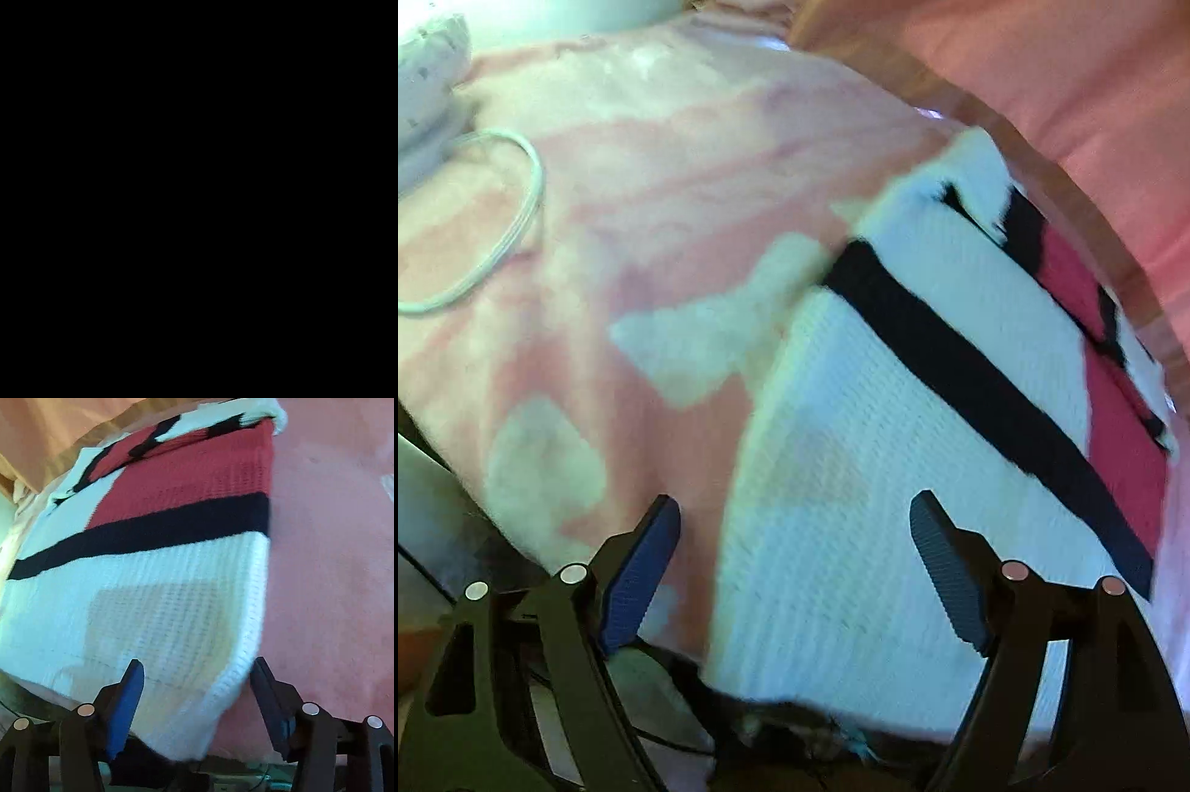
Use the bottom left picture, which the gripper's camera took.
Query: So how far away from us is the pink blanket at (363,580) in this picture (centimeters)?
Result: 11.5 centimeters.
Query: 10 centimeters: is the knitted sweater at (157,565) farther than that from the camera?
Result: Yes.
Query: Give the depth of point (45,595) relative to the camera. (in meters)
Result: Depth: 0.238 meters.
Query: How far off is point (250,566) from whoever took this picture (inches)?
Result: 5.5 inches from the camera.
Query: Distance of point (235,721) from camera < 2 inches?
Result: No.
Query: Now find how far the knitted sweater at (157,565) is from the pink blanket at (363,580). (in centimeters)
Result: About 14.6 centimeters, straight-line.
